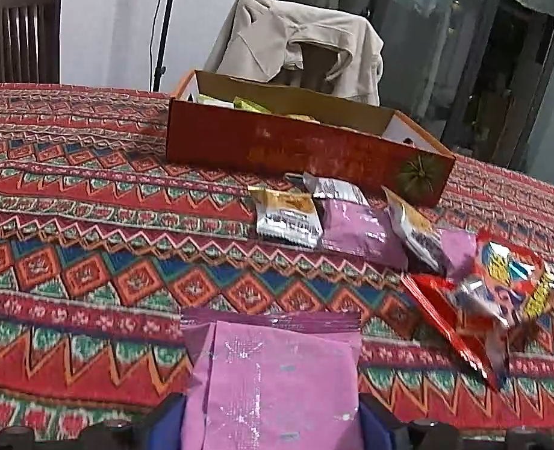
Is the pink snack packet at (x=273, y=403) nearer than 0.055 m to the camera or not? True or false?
false
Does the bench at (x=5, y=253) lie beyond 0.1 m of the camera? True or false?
true
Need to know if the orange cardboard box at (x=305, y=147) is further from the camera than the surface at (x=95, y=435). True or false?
true
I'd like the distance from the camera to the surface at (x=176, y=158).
roughly 0.471 m
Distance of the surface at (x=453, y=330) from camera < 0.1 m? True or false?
false
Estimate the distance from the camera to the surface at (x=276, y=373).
roughly 0.138 m
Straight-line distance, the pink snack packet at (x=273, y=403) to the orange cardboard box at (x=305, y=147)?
roughly 0.373 m
